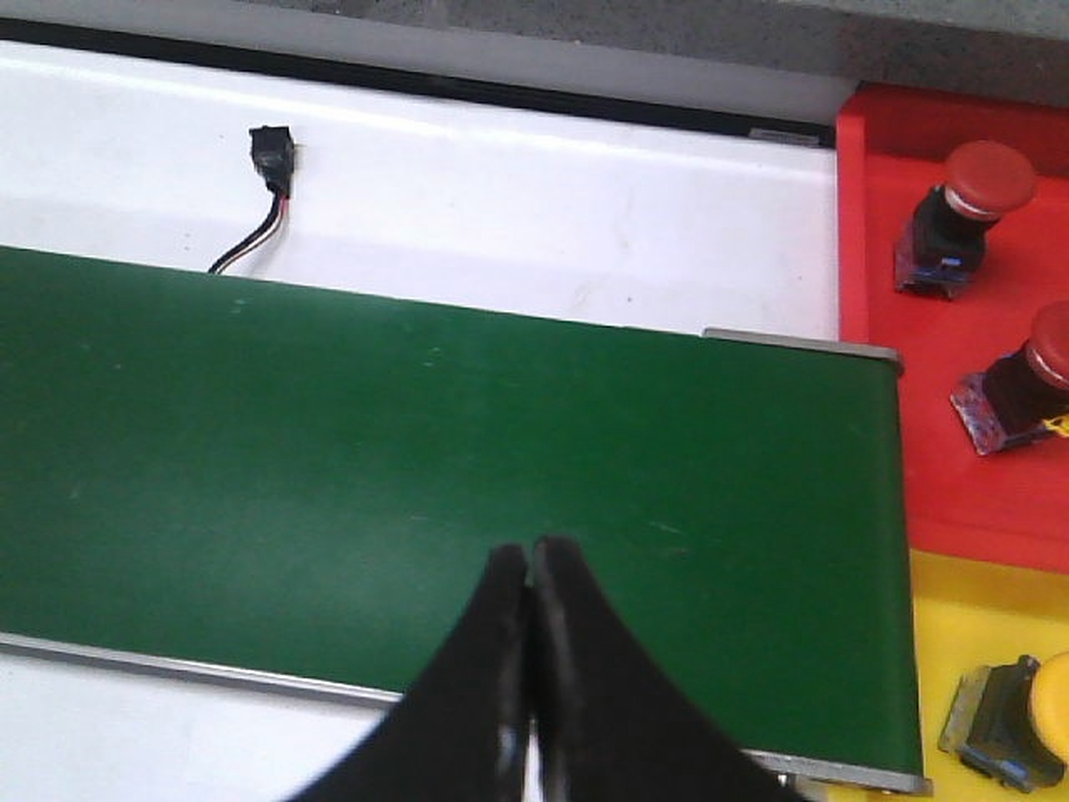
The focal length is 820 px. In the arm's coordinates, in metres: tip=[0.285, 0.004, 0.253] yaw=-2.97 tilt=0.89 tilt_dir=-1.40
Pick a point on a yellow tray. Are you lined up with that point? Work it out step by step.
Yellow tray: pixel (981, 614)
Spot straight below the gripper: (552, 753)
Error right in the picture ≈ 0.179 m
Error up in the picture ≈ 0.058 m
Picture right, in the arm's axes = (cos(yaw), sin(yaw)) = (cos(-2.97), sin(-2.97)) = (-0.985, -0.171)
Picture up, in the arm's axes = (-sin(yaw), cos(yaw)) = (0.171, -0.985)
Move = error right * picture right + error up * picture up = 0.179 * (-0.985, -0.171) + 0.058 * (0.171, -0.985) = (-0.166, -0.088) m
Target = tip + move = (0.285, 0.004) + (-0.166, -0.088) = (0.119, -0.084) m
Distance to move = sqrt((-0.166)^2 + (-0.088)^2) = 0.188 m
Lined up (within 0.02 m)? 0.188 >= 0.02, so no
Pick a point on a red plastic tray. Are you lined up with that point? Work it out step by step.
Red plastic tray: pixel (996, 508)
Spot straight below the gripper: (552, 753)
Error right in the picture ≈ 0.197 m
Error up in the picture ≈ 0.103 m
Picture right, in the arm's axes = (cos(yaw), sin(yaw)) = (cos(-2.97), sin(-2.97)) = (-0.985, -0.171)
Picture up, in the arm's axes = (-sin(yaw), cos(yaw)) = (0.171, -0.985)
Move = error right * picture right + error up * picture up = 0.197 * (-0.985, -0.171) + 0.103 * (0.171, -0.985) = (-0.176, -0.135) m
Target = tip + move = (0.285, 0.004) + (-0.176, -0.135) = (0.109, -0.131) m
Distance to move = sqrt((-0.176)^2 + (-0.135)^2) = 0.222 m
Lined up (within 0.02 m)? 0.222 >= 0.02, so no
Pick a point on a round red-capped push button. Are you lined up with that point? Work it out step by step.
Round red-capped push button: pixel (989, 174)
Spot straight below the gripper: (552, 753)
Error right in the picture ≈ 0.193 m
Error up in the picture ≈ 0.221 m
Picture right, in the arm's axes = (cos(yaw), sin(yaw)) = (cos(-2.97), sin(-2.97)) = (-0.985, -0.171)
Picture up, in the arm's axes = (-sin(yaw), cos(yaw)) = (0.171, -0.985)
Move = error right * picture right + error up * picture up = 0.193 * (-0.985, -0.171) + 0.221 * (0.171, -0.985) = (-0.152, -0.251) m
Target = tip + move = (0.285, 0.004) + (-0.152, -0.251) = (0.133, -0.247) m
Distance to move = sqrt((-0.152)^2 + (-0.251)^2) = 0.293 m
Lined up (within 0.02 m)? 0.293 >= 0.02, so no
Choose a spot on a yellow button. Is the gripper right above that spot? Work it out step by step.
Yellow button: pixel (1053, 677)
Spot straight below the gripper: (552, 753)
Error right in the picture ≈ 0.160 m
Error up in the picture ≈ 0.019 m
Picture right, in the arm's axes = (cos(yaw), sin(yaw)) = (cos(-2.97), sin(-2.97)) = (-0.985, -0.171)
Picture up, in the arm's axes = (-sin(yaw), cos(yaw)) = (0.171, -0.985)
Move = error right * picture right + error up * picture up = 0.160 * (-0.985, -0.171) + 0.019 * (0.171, -0.985) = (-0.154, -0.046) m
Target = tip + move = (0.285, 0.004) + (-0.154, -0.046) = (0.131, -0.042) m
Distance to move = sqrt((-0.154)^2 + (-0.046)^2) = 0.161 m
Lined up (within 0.02 m)? 0.161 >= 0.02, so no
